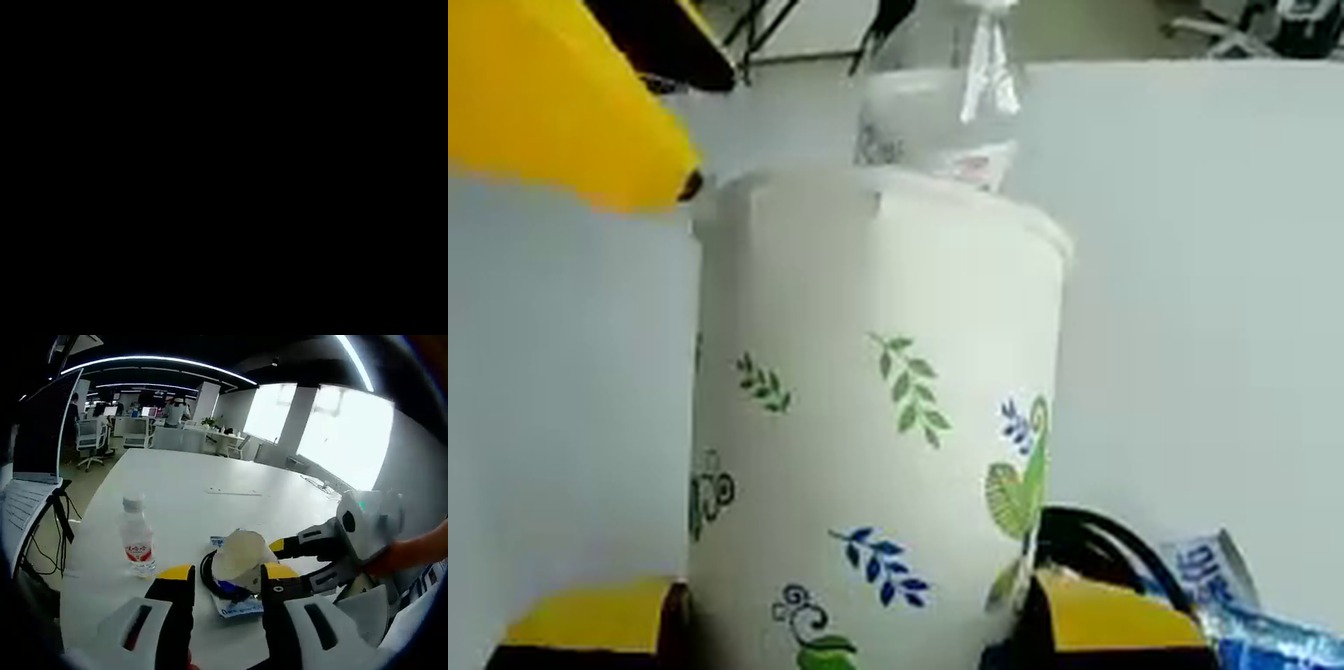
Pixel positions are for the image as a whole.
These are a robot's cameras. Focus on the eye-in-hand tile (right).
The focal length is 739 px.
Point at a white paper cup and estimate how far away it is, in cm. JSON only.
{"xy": [875, 465], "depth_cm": 8.6}
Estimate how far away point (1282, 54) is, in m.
2.701
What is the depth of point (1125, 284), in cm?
37.9
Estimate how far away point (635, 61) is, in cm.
14.9
